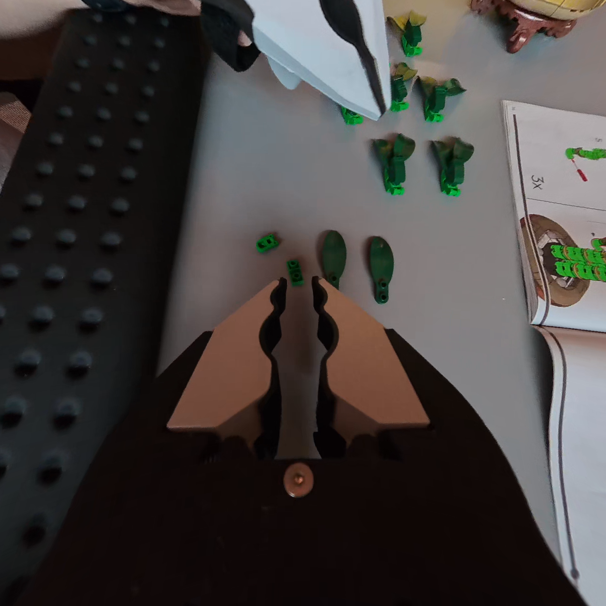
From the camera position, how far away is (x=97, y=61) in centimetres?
16.9

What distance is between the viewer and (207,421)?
6.5cm

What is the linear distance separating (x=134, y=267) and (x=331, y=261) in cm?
11.3

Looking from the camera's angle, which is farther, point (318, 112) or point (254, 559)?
point (318, 112)

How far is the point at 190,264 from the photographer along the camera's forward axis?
0.532 feet

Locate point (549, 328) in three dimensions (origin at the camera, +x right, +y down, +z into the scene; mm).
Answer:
(163, 17, 169)

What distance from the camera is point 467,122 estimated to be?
0.210 metres

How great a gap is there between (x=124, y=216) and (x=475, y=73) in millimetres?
308

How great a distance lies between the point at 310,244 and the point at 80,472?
166mm

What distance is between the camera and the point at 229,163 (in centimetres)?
18.3

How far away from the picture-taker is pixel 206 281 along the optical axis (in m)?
0.160

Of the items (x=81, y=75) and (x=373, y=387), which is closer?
(x=373, y=387)

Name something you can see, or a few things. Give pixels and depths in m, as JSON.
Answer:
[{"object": "assembled leaf clusters", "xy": [393, 162], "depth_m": 0.176}, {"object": "black studded mat", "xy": [82, 196], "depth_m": 0.145}, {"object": "table", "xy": [249, 170], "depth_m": 0.183}, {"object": "open instruction booklet", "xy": [564, 229], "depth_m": 0.188}, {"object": "small bright green plate", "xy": [294, 272], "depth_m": 0.162}]

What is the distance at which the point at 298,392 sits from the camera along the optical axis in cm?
14.8

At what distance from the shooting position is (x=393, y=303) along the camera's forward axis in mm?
166

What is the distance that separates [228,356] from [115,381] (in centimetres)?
8.1

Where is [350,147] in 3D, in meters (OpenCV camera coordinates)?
(0.037, -0.119, 0.195)

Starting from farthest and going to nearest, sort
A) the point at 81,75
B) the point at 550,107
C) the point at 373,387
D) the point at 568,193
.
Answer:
the point at 550,107
the point at 568,193
the point at 81,75
the point at 373,387
